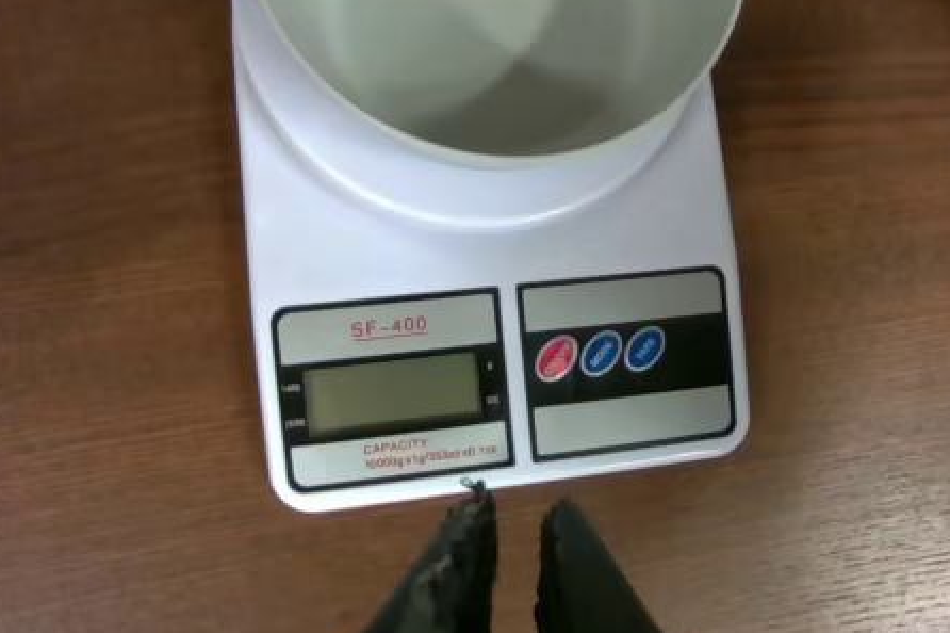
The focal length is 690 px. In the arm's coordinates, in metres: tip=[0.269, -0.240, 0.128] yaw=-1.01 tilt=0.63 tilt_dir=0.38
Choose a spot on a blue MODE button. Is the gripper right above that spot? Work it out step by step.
Blue MODE button: at (646, 344)
Where the gripper would land: (475, 461)
Offset right in the image ≈ 0.054 m
Offset up in the image ≈ 0.037 m
Image right, in the arm's axes = (cos(yaw), sin(yaw)) = (cos(-1.01), sin(-1.01)) = (0.532, -0.847)
Image up, in the arm's axes = (-sin(yaw), cos(yaw)) = (0.847, 0.532)
Move = offset right * image right + offset up * image up = 0.054 * (0.532, -0.847) + 0.037 * (0.847, 0.532) = (0.060, -0.026) m
Target = tip + move = (0.269, -0.240) + (0.060, -0.026) = (0.329, -0.266) m
Distance to move = sqrt(0.060^2 + (-0.026)^2) = 0.065 m
Lined up (within 0.02 m)? 0.065 >= 0.02, so no
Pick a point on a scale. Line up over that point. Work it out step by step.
Scale: at (499, 320)
Where the gripper would land: (475, 461)
Offset right in the image ≈ 0.006 m
Offset up in the image ≈ 0.043 m
Image right, in the arm's axes = (cos(yaw), sin(yaw)) = (cos(-1.01), sin(-1.01)) = (0.532, -0.847)
Image up, in the arm's axes = (-sin(yaw), cos(yaw)) = (0.847, 0.532)
Move = offset right * image right + offset up * image up = 0.006 * (0.532, -0.847) + 0.043 * (0.847, 0.532) = (0.040, 0.018) m
Target = tip + move = (0.269, -0.240) + (0.040, 0.018) = (0.309, -0.222) m
Distance to move = sqrt(0.040^2 + 0.018^2) = 0.044 m
Lined up already (within 0.02 m)? 0.044 >= 0.02, so no
